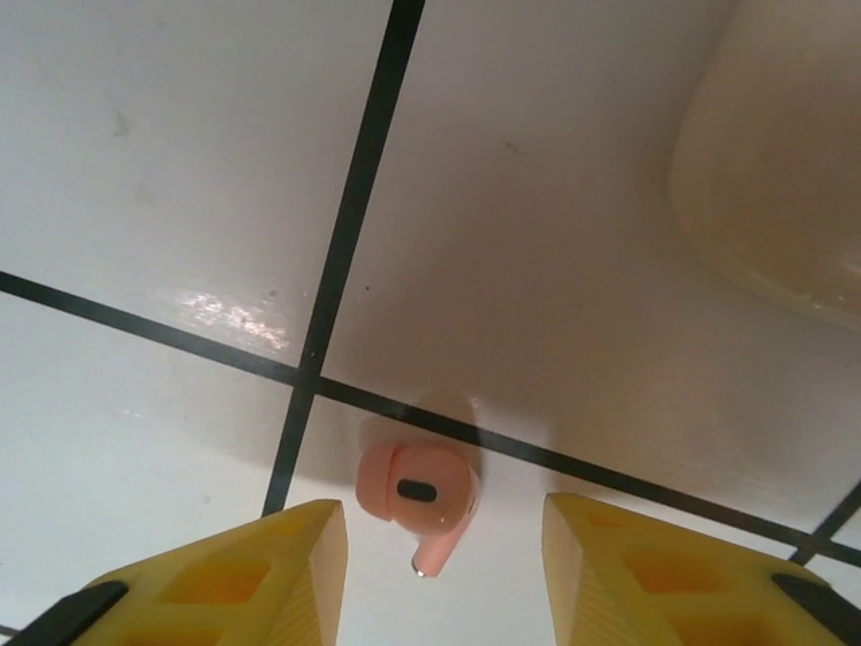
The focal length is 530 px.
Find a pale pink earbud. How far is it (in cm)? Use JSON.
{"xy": [420, 485], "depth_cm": 8.6}
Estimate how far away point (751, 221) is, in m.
0.074
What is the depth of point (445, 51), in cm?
6.9
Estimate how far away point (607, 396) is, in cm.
8.9
